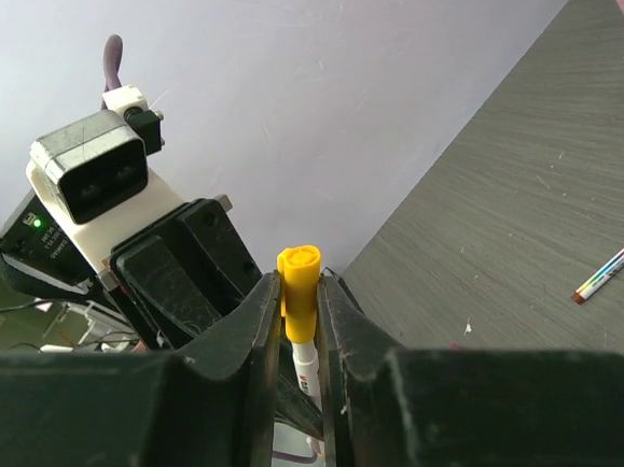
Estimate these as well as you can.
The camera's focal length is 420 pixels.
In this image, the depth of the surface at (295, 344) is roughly 16.1 cm.
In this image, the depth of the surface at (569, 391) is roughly 3.2 cm.
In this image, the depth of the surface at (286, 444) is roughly 63.4 cm.
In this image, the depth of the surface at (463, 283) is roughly 53.1 cm.
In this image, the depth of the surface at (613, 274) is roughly 38.6 cm.
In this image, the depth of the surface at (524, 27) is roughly 76.6 cm.
